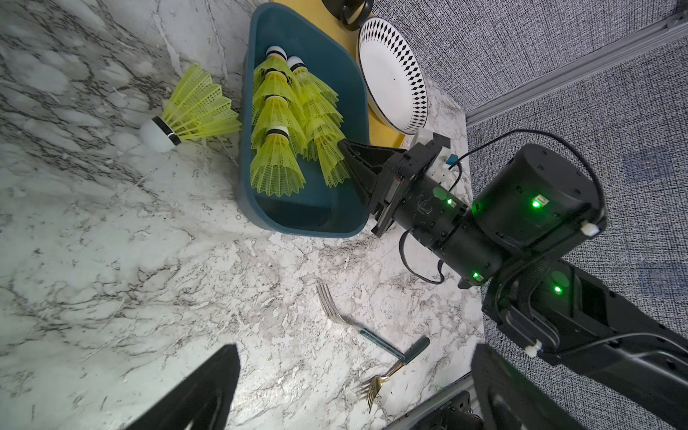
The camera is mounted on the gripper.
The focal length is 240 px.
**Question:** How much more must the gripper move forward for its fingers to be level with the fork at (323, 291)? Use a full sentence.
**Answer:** The approach depth from the fingertips to the fork at (323, 291) is about 182 millimeters.

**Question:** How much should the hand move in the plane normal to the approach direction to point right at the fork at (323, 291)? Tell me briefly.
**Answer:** Move 35 millimeters to the left and 136 millimeters down.

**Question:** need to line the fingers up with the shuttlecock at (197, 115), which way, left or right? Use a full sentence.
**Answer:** To reach the shuttlecock at (197, 115), the hand has to go left.

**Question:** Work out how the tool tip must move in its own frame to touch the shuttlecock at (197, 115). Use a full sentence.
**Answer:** Shift 140 millimeters to the left, 68 millimeters up and 174 millimeters forward.

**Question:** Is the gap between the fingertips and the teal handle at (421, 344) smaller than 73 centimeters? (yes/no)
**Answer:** Yes.

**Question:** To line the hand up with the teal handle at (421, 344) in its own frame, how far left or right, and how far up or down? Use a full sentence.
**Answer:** The gripper should go 133 millimeters to the right and 311 millimeters down.

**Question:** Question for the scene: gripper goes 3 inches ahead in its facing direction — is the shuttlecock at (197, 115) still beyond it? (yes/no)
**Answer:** Yes.

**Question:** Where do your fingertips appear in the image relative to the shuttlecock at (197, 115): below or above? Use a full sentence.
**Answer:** In the image, the fingertips are below the shuttlecock at (197, 115).

